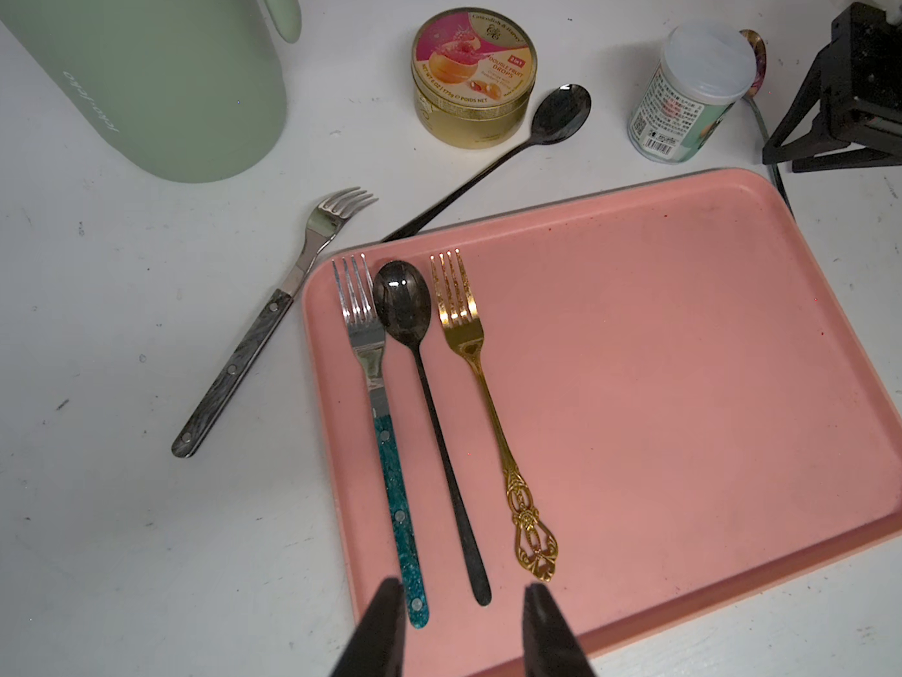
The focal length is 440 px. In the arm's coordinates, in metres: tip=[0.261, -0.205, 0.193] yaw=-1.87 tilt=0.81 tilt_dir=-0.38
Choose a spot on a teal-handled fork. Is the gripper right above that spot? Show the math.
Teal-handled fork: pixel (367, 347)
Spot straight below the gripper: (443, 543)
Offset right in the picture ≈ -0.053 m
Offset up in the picture ≈ 0.113 m
Picture right, in the arm's axes = (cos(yaw), sin(yaw)) = (cos(-1.87), sin(-1.87)) = (-0.295, -0.956)
Picture up, in the arm's axes = (-sin(yaw), cos(yaw)) = (0.956, -0.295)
Move = offset right × picture right + offset up × picture up = -0.053 × (-0.295, -0.956) + 0.113 × (0.956, -0.295) = (0.124, 0.017) m
Target = tip + move = (0.261, -0.205) + (0.124, 0.017) = (0.385, -0.188) m
Length of the move = √(0.124² + 0.017²) = 0.125 m
Lined up (within 0.02 m)? 0.125 ≥ 0.02, so no
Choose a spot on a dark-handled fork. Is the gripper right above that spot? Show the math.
Dark-handled fork: pixel (258, 334)
Spot straight below the gripper: (443, 543)
Offset right in the picture ≈ -0.123 m
Offset up in the picture ≈ 0.120 m
Picture right, in the arm's axes = (cos(yaw), sin(yaw)) = (cos(-1.87), sin(-1.87)) = (-0.295, -0.956)
Picture up, in the arm's axes = (-sin(yaw), cos(yaw)) = (0.956, -0.295)
Move = offset right × picture right + offset up × picture up = -0.123 × (-0.295, -0.956) + 0.120 × (0.956, -0.295) = (0.151, 0.082) m
Target = tip + move = (0.261, -0.205) + (0.151, 0.082) = (0.412, -0.123) m
Length of the move = √(0.151² + 0.082²) = 0.172 m
Lined up (within 0.02 m)? 0.172 ≥ 0.02, so no
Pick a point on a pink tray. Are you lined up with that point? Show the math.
Pink tray: pixel (696, 389)
Spot straight below the gripper: (443, 543)
Offset right in the picture ≈ 0.176 m
Offset up in the picture ≈ 0.093 m
Picture right, in the arm's axes = (cos(yaw), sin(yaw)) = (cos(-1.87), sin(-1.87)) = (-0.295, -0.956)
Picture up, in the arm's axes = (-sin(yaw), cos(yaw)) = (0.956, -0.295)
Move = offset right × picture right + offset up × picture up = 0.176 × (-0.295, -0.956) + 0.093 × (0.956, -0.295) = (0.037, -0.196) m
Target = tip + move = (0.261, -0.205) + (0.037, -0.196) = (0.298, -0.401) m
Length of the move = √(0.037² + (-0.196)²) = 0.199 m
Lined up (within 0.02 m)? 0.199 ≥ 0.02, so no
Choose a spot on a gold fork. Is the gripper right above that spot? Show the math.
Gold fork: pixel (463, 328)
Spot straight below the gripper: (443, 543)
Offset right in the picture ≈ 0.011 m
Offset up in the picture ≈ 0.129 m
Picture right, in the arm's axes = (cos(yaw), sin(yaw)) = (cos(-1.87), sin(-1.87)) = (-0.295, -0.956)
Picture up, in the arm's axes = (-sin(yaw), cos(yaw)) = (0.956, -0.295)
Move = offset right × picture right + offset up × picture up = 0.011 × (-0.295, -0.956) + 0.129 × (0.956, -0.295) = (0.120, -0.049) m
Target = tip + move = (0.261, -0.205) + (0.120, -0.049) = (0.381, -0.254) m
Length of the move = √(0.120² + (-0.049)²) = 0.130 m
Lined up (within 0.02 m)? 0.130 ≥ 0.02, so no
